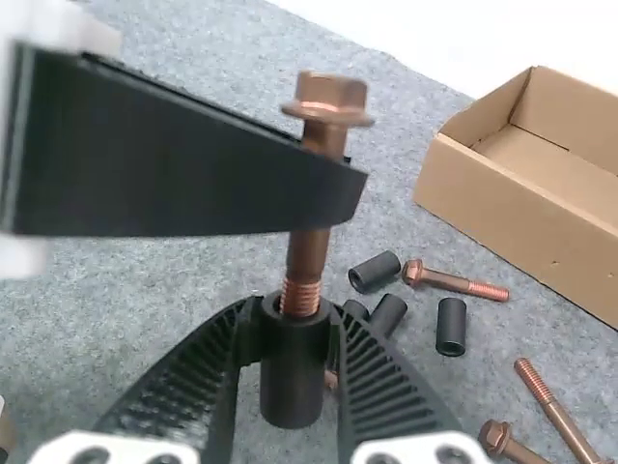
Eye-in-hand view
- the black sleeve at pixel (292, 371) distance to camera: 5 in
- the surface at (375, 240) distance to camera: 13 in
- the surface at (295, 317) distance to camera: 5 in
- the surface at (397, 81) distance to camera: 19 in
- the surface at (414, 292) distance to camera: 12 in
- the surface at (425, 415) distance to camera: 3 in
